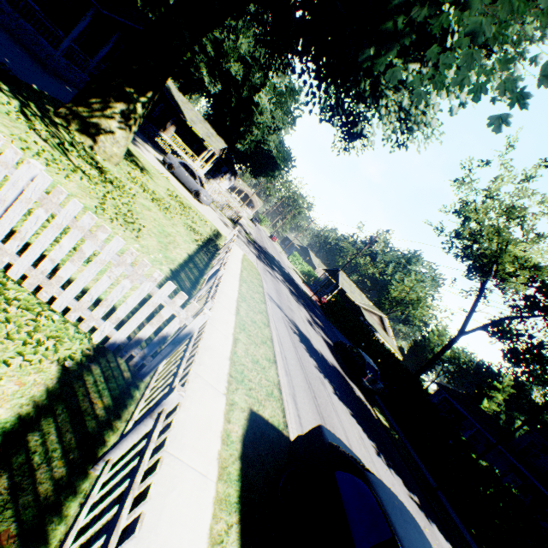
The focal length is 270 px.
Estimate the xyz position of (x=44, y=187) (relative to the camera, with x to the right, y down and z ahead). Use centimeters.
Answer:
(-291, -110, 347)

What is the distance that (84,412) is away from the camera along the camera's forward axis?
3238 mm

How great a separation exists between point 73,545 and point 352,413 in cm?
1185

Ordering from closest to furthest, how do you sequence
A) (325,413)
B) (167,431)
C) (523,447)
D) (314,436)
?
(167,431), (314,436), (325,413), (523,447)

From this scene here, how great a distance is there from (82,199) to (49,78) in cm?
1272

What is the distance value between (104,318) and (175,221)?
9003 mm

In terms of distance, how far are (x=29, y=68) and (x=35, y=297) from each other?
1550cm

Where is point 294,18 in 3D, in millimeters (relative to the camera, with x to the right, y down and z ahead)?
(1079, -13701, 14688)

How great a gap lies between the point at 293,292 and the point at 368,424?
16.1 meters

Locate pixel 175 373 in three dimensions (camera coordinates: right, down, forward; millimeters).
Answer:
(-1189, 1210, 3322)

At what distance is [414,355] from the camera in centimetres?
7744

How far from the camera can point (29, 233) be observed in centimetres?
360

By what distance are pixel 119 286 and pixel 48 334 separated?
1.01 metres

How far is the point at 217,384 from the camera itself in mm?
5594

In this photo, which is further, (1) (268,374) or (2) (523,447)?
(2) (523,447)

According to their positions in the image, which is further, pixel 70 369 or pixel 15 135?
pixel 15 135

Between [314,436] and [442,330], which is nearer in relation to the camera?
[314,436]

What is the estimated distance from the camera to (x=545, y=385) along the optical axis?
6150 centimetres

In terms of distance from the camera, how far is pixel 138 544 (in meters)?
2.62

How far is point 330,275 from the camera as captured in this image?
54719mm

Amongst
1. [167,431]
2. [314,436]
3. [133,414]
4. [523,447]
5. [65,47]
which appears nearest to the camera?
[167,431]

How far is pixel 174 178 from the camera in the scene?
876 inches

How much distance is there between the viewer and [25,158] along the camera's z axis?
6449 mm
